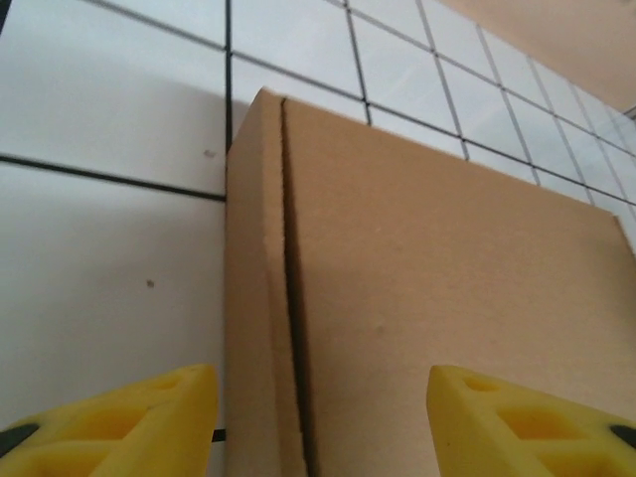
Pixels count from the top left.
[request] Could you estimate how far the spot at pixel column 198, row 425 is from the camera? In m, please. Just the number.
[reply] 0.081
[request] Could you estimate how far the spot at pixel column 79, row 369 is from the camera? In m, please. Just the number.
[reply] 0.129
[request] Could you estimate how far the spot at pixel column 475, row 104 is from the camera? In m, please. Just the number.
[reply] 0.365
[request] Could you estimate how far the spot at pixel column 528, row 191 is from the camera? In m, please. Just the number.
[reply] 0.235
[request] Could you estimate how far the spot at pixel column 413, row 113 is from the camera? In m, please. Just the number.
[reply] 0.302
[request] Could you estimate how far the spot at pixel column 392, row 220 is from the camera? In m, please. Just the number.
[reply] 0.163
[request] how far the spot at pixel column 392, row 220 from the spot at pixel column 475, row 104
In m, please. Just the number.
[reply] 0.262
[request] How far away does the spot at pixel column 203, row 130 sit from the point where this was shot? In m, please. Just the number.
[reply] 0.194
